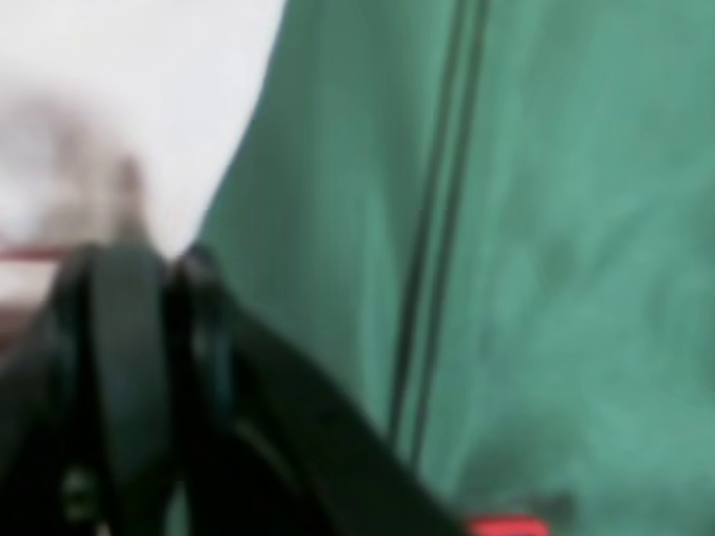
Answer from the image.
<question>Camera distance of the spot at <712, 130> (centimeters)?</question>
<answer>Close to 25.2 cm.</answer>
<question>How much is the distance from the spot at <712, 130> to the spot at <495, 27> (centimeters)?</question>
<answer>Straight line: 6.9 cm.</answer>
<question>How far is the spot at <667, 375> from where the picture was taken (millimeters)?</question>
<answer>The depth is 246 mm.</answer>
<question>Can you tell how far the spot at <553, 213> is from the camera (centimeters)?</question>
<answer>Depth: 23.8 cm.</answer>
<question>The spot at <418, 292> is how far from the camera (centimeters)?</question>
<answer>The spot at <418, 292> sits about 22.6 cm away.</answer>
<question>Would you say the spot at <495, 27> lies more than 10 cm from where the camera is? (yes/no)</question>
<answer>Yes.</answer>
